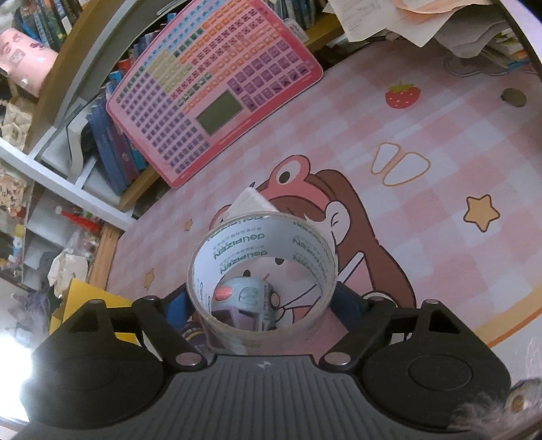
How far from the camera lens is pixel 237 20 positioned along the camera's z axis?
0.26 metres

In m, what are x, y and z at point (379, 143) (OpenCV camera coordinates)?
(0.100, -0.070, 0.191)

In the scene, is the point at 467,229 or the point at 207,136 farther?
the point at 207,136

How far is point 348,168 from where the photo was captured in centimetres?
20.2

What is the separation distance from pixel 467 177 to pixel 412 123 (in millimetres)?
73

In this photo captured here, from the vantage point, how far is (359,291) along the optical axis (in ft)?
0.49

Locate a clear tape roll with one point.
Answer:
(263, 267)

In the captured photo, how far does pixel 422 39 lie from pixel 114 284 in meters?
0.62

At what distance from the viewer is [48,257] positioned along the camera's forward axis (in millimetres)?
624

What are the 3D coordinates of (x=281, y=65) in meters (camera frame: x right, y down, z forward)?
(0.027, -0.215, 0.292)

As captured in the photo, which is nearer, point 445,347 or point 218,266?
point 445,347

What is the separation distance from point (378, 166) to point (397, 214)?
0.05m

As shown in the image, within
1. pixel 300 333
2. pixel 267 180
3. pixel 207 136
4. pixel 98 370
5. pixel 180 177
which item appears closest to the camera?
pixel 98 370

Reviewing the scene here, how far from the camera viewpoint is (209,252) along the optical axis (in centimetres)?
12.9

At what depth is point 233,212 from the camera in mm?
235

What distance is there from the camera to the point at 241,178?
0.31m

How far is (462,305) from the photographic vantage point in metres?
0.10

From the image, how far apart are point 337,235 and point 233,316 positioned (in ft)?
0.31
